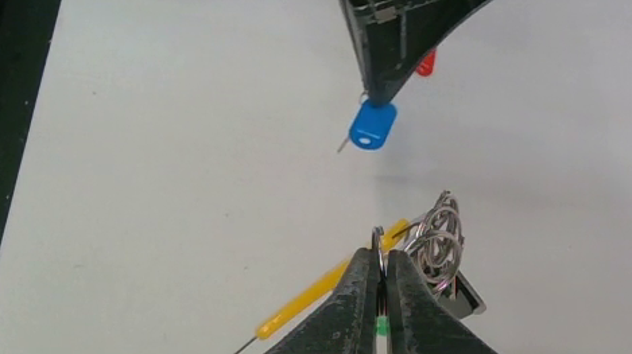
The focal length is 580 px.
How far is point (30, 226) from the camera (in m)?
0.325
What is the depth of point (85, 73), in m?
0.379
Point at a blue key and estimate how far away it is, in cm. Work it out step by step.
Pixel: (372, 124)
Edges: (360, 148), (383, 104)
Size in pixels = √((383 - 360)² + (148 - 104)²) = 50 px
Actual size ≈ 3.0 cm
Distance from the camera = focal length · actual size / size in pixels = 580 · 3.0 / 50 = 34.8 cm
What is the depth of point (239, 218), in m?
0.380
